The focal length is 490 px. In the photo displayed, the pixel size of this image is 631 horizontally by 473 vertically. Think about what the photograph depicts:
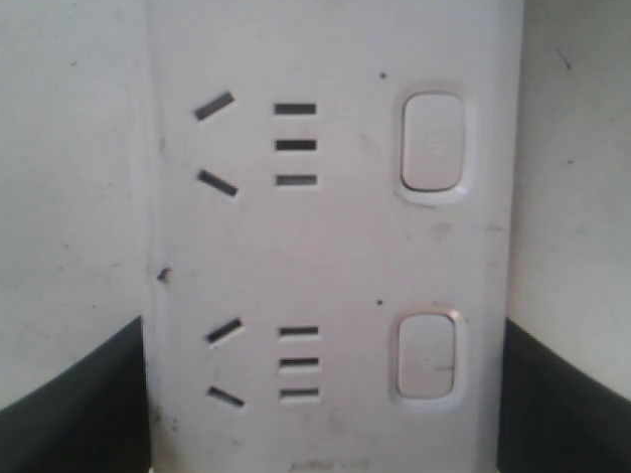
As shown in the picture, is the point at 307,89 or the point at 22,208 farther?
the point at 22,208

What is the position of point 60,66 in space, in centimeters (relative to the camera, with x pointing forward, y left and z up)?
(11.0, 5.7, 3.8)

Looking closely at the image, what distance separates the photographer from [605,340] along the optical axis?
130 millimetres

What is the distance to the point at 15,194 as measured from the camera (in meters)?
0.116

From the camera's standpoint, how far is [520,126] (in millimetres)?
118

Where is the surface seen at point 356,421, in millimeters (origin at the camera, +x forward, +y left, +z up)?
(74, -6, -27)

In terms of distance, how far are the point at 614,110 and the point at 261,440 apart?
0.109 m

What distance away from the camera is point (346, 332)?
0.269 ft

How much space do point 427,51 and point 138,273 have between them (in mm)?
85

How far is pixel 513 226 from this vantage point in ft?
0.406

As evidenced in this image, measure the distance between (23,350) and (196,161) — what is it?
0.084 meters

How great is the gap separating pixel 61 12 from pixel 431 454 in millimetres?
113

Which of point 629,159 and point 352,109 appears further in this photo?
point 629,159

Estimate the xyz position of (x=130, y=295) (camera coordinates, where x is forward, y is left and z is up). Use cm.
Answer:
(12.2, 4.5, -1.4)

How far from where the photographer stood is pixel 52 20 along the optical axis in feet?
0.354

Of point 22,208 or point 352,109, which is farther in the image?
point 22,208

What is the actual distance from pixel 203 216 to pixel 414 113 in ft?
0.118

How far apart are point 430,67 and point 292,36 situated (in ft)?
0.069

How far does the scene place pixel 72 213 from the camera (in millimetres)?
117

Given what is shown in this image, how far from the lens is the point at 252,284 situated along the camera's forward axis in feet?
0.257

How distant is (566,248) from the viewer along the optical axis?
12.5 centimetres
